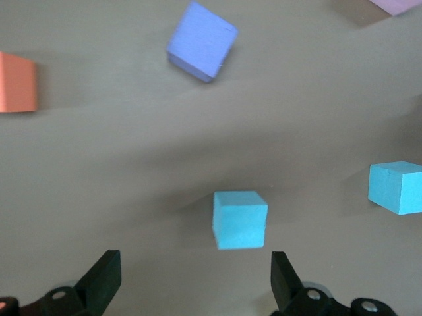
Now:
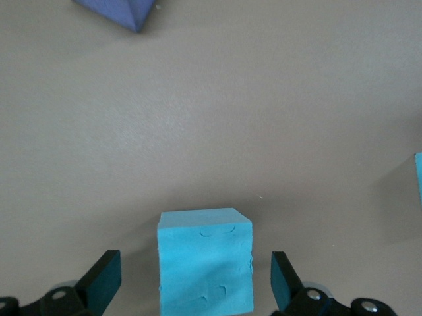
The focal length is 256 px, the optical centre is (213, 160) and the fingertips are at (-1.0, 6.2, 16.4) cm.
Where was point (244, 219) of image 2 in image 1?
[263, 202]
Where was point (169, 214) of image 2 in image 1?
[220, 194]
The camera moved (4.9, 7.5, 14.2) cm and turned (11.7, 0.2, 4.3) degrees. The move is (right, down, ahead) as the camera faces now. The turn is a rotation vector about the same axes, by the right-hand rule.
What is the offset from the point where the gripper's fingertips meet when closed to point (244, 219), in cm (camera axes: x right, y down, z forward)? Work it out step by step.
In image 1: (263, 202)
Lens distortion: small
Corrected for the turn = (263, 202) rotated by (-11.7, -0.2, -4.3) degrees = (270, 254)
Disparity in y = 254 - 219 = 35 px
Pixels from centre = 254 - 160 = 94 px
Depth = (focal length * move down - pixels from centre * move ahead) / disparity = (256 * 7.5 - 94 * 14.2) / 35 = (1920 - 1334.8) / 35 = 585.2 / 35 = 16.7 cm
Right of the camera = (x - centre x) * depth / focal length = (244 - 213) * 16.7 / 256 = 2.0 cm
Down from the camera = (y - centre y) * depth / focal length = (219 - 160) * 16.7 / 256 = 3.8 cm
Offset = (right, down, depth) - fingertips = (2.0, 3.8, 16.7) - (-1.0, 6.2, 16.4) = (3.0, -2.4, 0.3) cm
If I closed now, would that point be between the fingertips? no
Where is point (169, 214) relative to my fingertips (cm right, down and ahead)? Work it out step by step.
In image 1: (220, 194)
Lens distortion: small
Corrected for the turn = (220, 194) rotated by (-11.7, -0.2, -4.3) degrees = (224, 249)
Disparity in x = 224 - 169 = 55 px
Pixels from centre = 224 - 213 = 11 px
Depth = (focal length * move right - pixels from centre * move ahead) / disparity = (256 * 4.9 - 11 * 14.2) / 55 = (1254.4 - 156.2) / 55 = 1098.2 / 55 = 20.0 cm
Right of the camera = (x - centre x) * depth / focal length = (169 - 213) * 20.0 / 256 = -3.4 cm
Down from the camera = (y - centre y) * depth / focal length = (214 - 160) * 20.0 / 256 = 4.2 cm
Offset = (right, down, depth) - fingertips = (-3.4, 4.2, 20.0) - (-1.0, 6.2, 16.4) = (-2.4, -2.0, 3.6) cm
If I closed now, would that point be between the fingertips? no
